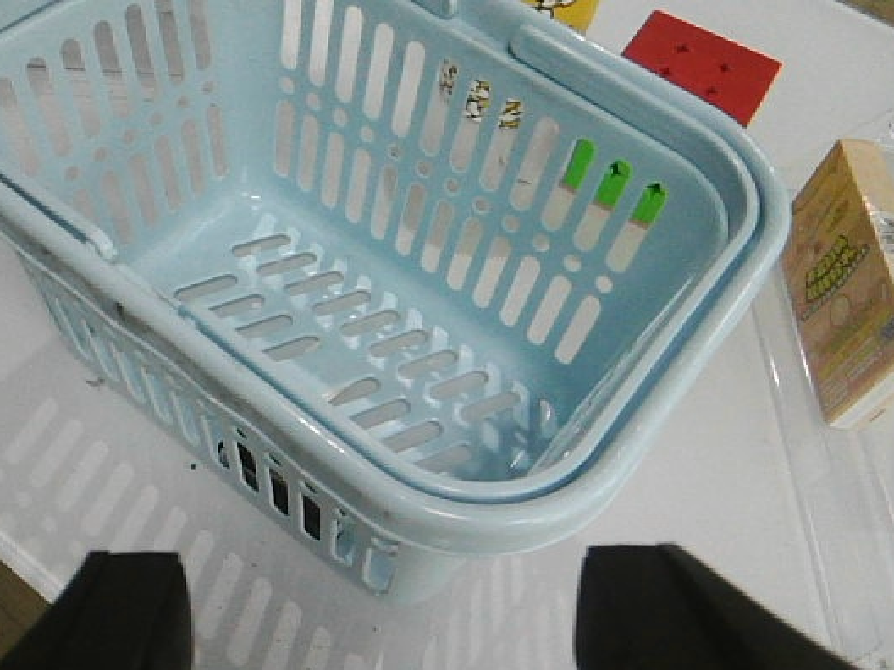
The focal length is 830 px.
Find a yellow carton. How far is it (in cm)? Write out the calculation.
Location: (845, 280)
Edge pixels: (847, 139), (847, 425)
Size in the image = 425 - 139 = 286 px
Actual size ≈ 17.2 cm
Distance from the camera = focal length · actual size / size in the image = 830 · 17.2 / 286 = 49.9 cm
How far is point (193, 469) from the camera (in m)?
0.438
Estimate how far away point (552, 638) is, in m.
0.413
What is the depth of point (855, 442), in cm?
49.4
